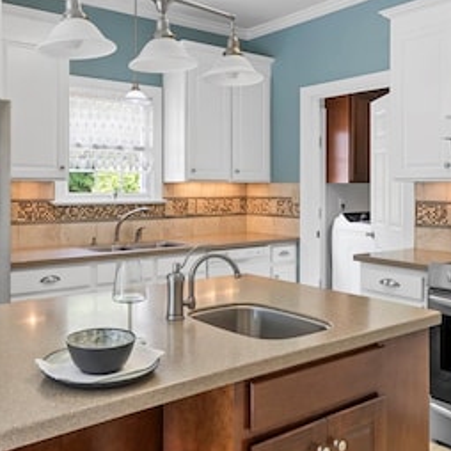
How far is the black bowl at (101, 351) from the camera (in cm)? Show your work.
Edge pixels: (65, 341), (136, 341)
Actual span ~ 16.1 cm
Span in pixels = 136 - 65 = 71 px
Focal length ~ 560 px
Depth = focal length * actual span / span in pixels = 560 * 16.1 / 71 = 127.0 cm
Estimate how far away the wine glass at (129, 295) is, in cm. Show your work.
Edge pixels: (130, 258), (130, 332)
Actual span ~ 22.0 cm
Span in pixels = 332 - 258 = 74 px
Depth = focal length * actual span / span in pixels = 560 * 22.0 / 74 = 166.5 cm
